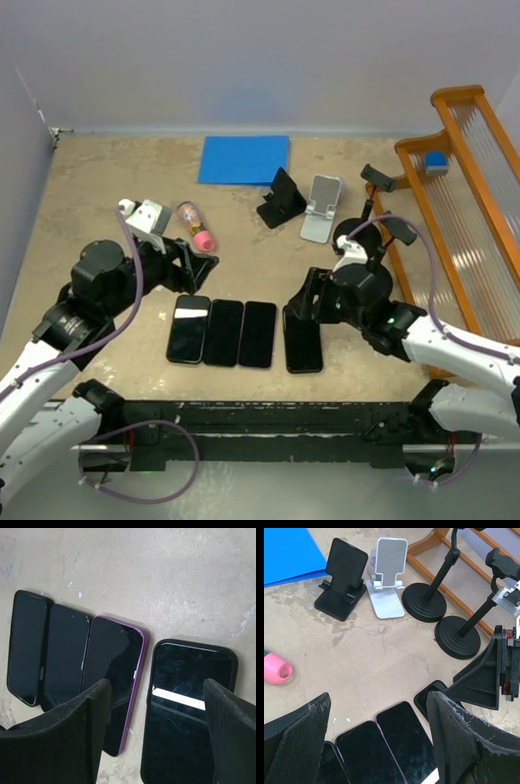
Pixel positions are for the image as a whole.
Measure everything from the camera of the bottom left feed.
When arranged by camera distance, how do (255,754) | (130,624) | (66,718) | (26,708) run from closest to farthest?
(255,754), (66,718), (130,624), (26,708)

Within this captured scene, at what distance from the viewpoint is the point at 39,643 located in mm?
311

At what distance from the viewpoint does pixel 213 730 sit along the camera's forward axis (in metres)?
0.116

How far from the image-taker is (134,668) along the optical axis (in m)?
0.229

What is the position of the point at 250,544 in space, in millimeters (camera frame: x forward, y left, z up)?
(166, -93, 85)

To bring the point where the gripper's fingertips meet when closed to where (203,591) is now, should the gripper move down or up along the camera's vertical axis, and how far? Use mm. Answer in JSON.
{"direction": "up", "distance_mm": 72}

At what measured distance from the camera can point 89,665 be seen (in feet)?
0.869

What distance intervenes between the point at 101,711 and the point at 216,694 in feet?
0.198

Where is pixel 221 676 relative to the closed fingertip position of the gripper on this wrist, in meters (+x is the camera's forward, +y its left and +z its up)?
(0.029, -0.056, 0.001)

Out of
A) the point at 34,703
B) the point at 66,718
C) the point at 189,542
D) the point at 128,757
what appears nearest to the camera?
the point at 66,718

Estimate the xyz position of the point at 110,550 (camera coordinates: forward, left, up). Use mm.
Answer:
(248, 18, 111)

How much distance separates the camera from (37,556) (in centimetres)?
32.1

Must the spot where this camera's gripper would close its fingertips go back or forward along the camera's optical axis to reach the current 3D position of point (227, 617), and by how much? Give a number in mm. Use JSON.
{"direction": "forward", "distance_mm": 32}

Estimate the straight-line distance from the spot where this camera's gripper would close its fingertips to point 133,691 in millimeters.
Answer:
87

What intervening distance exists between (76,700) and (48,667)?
0.712 ft

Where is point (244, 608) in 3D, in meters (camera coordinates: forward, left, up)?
(0.172, -0.092, 0.037)

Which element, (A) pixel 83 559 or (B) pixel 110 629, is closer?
(B) pixel 110 629

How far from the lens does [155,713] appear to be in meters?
0.217

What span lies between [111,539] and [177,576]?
0.088 m

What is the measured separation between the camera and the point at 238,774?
0.080m

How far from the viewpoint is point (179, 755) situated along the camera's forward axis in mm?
205

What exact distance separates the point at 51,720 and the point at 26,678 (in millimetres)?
272

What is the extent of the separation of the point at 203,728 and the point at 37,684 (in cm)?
22.6

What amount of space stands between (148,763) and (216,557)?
19.9 centimetres

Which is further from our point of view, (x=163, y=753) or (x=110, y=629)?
(x=110, y=629)

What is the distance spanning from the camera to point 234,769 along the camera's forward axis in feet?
0.276

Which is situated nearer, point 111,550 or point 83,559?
point 111,550
